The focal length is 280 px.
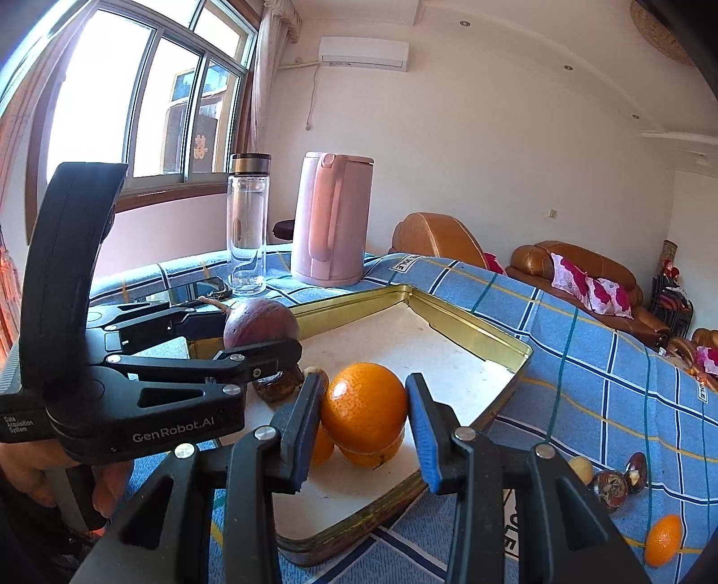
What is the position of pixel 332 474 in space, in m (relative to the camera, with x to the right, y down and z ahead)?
(-0.019, 0.107, 0.156)

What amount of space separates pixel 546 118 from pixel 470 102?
0.862 metres

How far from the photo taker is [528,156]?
6.631 ft

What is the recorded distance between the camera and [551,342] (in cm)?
32.0

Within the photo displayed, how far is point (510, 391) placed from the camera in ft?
0.688

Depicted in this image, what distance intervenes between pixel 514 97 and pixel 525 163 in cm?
70.6

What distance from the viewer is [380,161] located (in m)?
2.213

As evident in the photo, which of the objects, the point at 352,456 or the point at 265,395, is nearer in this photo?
the point at 352,456

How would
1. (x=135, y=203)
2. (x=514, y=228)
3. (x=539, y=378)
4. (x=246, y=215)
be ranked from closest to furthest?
(x=539, y=378)
(x=246, y=215)
(x=135, y=203)
(x=514, y=228)

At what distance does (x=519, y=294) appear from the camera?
0.390 m

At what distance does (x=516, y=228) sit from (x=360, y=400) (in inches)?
111.87

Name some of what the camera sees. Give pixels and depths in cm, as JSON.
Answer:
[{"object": "tablecloth", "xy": [584, 360], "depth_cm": 28.2}]

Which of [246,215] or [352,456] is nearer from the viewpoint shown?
[352,456]

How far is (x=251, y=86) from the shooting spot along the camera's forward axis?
157.1 centimetres

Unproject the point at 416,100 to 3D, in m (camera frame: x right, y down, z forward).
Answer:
(0.489, -1.875, 1.924)

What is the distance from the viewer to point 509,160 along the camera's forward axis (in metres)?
2.076

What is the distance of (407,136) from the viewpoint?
82.32 inches

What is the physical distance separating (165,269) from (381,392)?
1.529 feet
